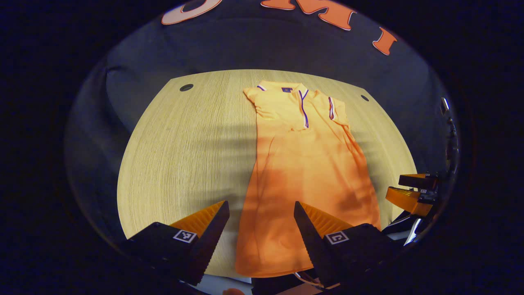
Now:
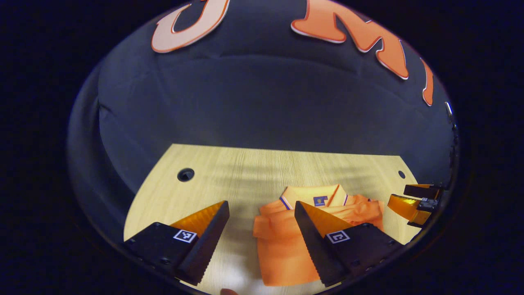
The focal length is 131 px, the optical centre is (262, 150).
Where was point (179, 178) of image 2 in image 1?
[181, 90]
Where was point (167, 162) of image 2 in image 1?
[167, 89]
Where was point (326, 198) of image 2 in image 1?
[291, 89]
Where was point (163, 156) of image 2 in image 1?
[163, 88]
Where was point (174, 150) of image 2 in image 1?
[172, 82]
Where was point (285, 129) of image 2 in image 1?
[256, 52]
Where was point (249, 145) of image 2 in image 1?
[231, 66]
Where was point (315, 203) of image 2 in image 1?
[281, 89]
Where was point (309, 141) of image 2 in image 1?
[274, 60]
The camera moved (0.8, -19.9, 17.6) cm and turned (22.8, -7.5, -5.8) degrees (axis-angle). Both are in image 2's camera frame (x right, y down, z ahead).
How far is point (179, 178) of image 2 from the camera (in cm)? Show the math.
In image 1: (181, 90)
Lens distortion: too large to triangulate
Estimated depth ≈ 31.4 cm
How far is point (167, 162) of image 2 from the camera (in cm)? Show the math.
In image 1: (167, 89)
Lens distortion: too large to triangulate
Estimated depth ≈ 36.1 cm
